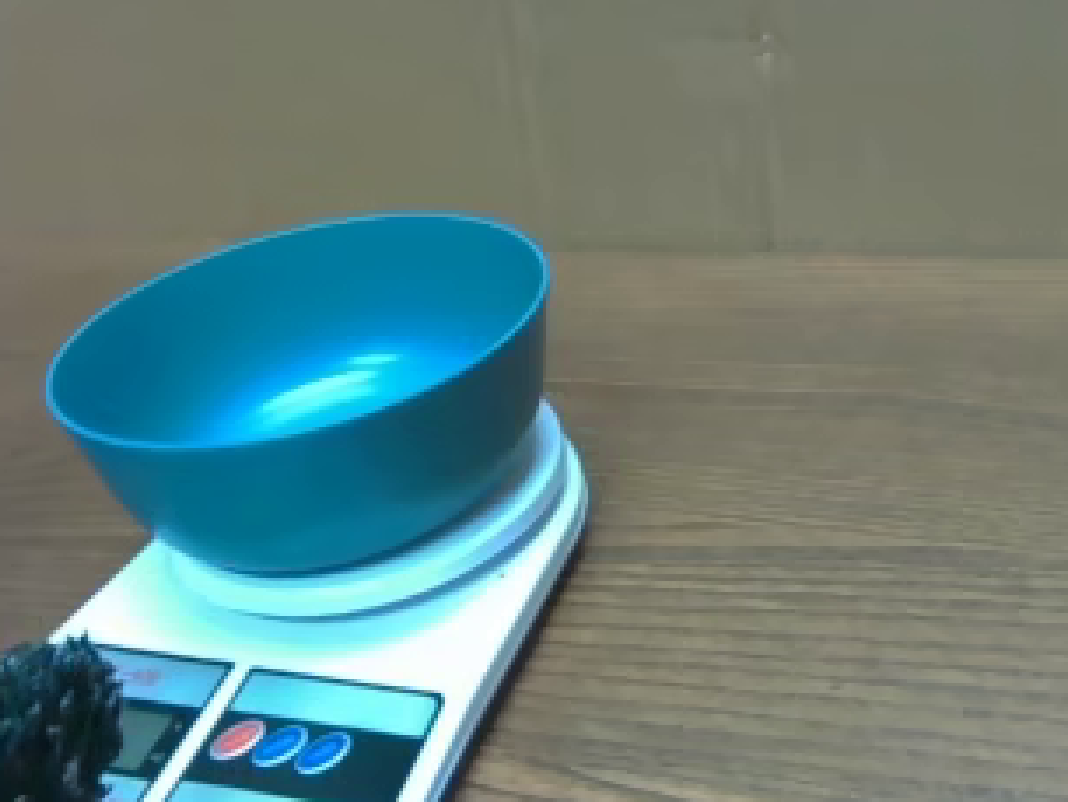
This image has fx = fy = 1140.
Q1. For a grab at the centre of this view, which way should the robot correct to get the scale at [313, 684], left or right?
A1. left

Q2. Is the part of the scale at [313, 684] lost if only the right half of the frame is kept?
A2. yes

